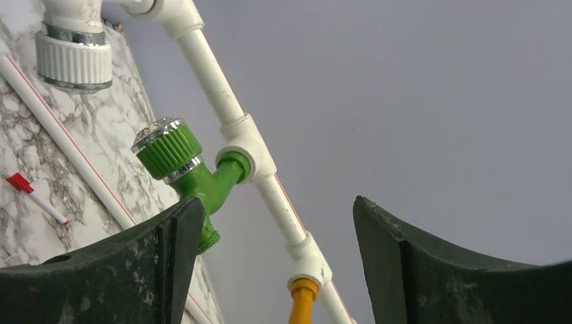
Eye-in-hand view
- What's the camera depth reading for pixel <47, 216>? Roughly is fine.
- Roughly 45 cm.
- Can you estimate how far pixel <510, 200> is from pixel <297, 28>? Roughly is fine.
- ~60 cm
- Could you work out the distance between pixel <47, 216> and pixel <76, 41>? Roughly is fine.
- My estimate is 42 cm.
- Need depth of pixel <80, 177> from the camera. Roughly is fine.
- The depth is 53 cm.
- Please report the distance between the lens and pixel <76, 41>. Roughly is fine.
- That's 16 cm.
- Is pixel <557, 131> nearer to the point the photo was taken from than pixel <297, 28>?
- Yep.
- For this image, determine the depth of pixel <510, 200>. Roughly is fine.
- 59 cm from the camera.
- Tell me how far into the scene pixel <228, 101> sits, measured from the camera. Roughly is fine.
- It's 27 cm away.
